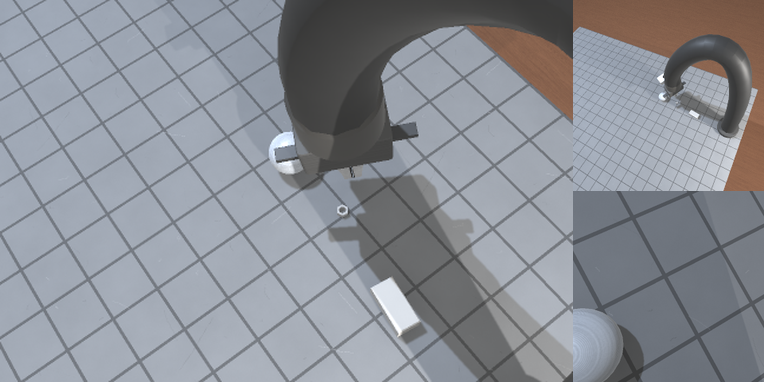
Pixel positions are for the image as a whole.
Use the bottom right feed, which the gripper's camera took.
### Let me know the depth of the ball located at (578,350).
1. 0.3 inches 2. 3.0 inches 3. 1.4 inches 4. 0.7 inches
2. 3.0 inches

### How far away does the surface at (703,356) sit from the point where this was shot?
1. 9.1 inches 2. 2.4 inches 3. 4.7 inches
3. 4.7 inches

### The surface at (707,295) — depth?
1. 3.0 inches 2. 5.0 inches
2. 5.0 inches

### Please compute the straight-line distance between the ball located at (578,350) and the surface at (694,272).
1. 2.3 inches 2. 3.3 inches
2. 3.3 inches

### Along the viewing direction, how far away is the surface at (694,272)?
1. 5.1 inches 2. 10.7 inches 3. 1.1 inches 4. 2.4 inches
1. 5.1 inches

